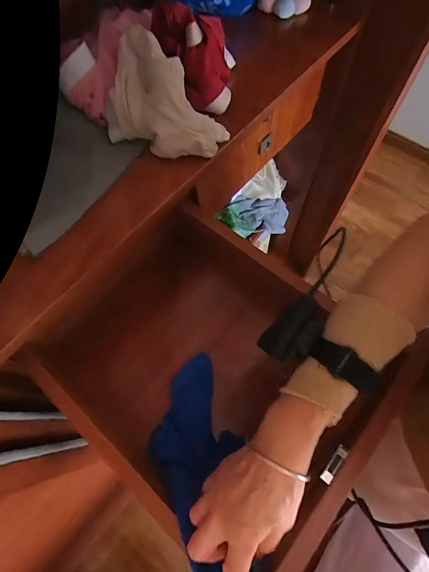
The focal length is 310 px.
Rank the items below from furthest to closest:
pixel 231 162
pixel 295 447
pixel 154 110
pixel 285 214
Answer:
pixel 285 214
pixel 231 162
pixel 154 110
pixel 295 447

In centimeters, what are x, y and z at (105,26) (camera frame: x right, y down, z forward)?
(-13.6, -32.5, 38.4)

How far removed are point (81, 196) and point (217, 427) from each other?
0.351m

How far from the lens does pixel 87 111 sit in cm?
38.7

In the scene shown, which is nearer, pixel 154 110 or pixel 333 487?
pixel 333 487

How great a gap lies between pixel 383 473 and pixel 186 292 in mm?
370

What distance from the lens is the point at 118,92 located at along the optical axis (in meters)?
0.361

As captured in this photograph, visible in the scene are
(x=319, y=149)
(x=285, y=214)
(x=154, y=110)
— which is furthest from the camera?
(x=285, y=214)

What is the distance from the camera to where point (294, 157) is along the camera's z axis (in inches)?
28.27

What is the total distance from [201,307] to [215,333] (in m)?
0.048

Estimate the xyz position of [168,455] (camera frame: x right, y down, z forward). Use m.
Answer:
(-0.056, 0.205, 0.371)

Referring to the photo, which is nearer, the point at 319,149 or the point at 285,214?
the point at 319,149

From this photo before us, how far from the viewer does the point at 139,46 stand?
0.339m

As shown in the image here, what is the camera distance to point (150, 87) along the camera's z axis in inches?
13.44

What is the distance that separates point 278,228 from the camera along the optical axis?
0.837m

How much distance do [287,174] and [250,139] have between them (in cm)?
33.9

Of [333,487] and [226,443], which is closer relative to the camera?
[333,487]

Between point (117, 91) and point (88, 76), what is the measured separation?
4.7 centimetres

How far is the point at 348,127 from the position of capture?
631mm

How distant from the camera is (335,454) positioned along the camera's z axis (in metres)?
0.290

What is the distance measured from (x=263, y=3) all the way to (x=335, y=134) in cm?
32.1

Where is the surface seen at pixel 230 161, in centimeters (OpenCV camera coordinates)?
(2.3, -18.8, 46.0)

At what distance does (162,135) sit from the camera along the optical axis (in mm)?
361
